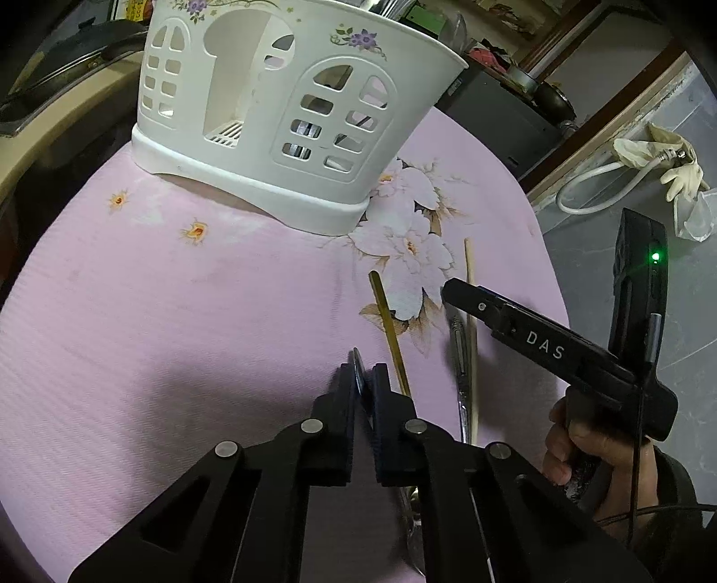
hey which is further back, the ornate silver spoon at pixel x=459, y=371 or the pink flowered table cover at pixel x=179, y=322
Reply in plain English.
Of the ornate silver spoon at pixel x=459, y=371 and the pink flowered table cover at pixel x=179, y=322, the one sitting further away is the ornate silver spoon.
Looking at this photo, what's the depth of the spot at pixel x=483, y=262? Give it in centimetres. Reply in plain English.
The range from the camera to the spot at pixel x=483, y=262 is 24.0 cm.
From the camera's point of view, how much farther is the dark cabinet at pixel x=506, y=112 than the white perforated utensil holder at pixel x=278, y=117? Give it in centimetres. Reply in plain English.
Along the depth axis, the dark cabinet at pixel x=506, y=112 lies beyond the white perforated utensil holder at pixel x=278, y=117 by 68.8 cm.
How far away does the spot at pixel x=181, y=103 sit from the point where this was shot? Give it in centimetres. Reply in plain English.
The camera's distance to the spot at pixel x=181, y=103 comes out to 9.3 cm.
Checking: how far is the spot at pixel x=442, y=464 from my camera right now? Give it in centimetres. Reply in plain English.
The estimated depth of the spot at pixel x=442, y=464 from the camera is 6.1 cm.
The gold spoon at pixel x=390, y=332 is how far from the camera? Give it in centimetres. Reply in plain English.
As far as I can tell, the gold spoon at pixel x=390, y=332 is 16.0 cm from the camera.
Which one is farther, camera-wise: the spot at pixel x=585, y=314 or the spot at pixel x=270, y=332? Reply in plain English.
In this photo, of the spot at pixel x=585, y=314 and the spot at pixel x=270, y=332, the more distant one is the spot at pixel x=585, y=314.
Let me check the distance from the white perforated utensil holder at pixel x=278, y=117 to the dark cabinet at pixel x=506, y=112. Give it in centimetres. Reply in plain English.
The 3D distance between the white perforated utensil holder at pixel x=278, y=117 and the dark cabinet at pixel x=506, y=112 comes to 114.8 cm.
